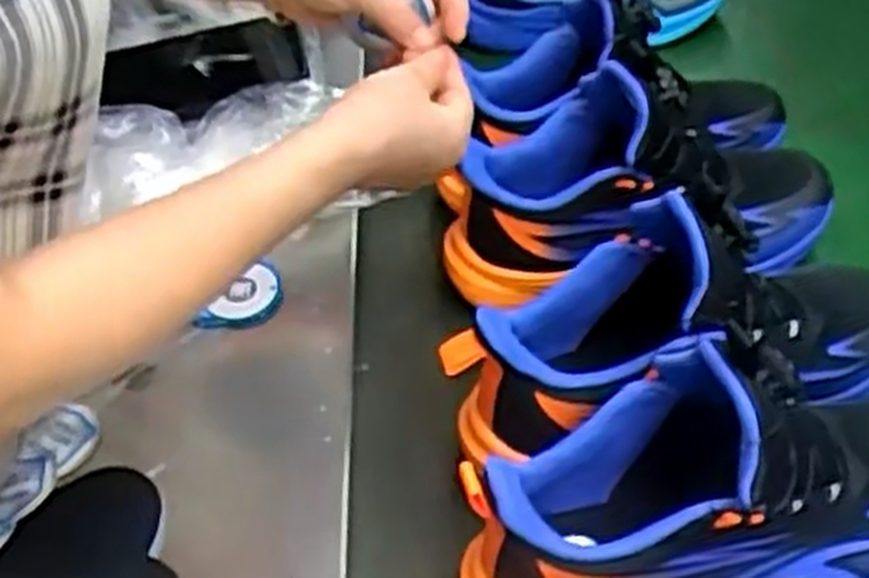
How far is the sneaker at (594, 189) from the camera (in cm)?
64.3
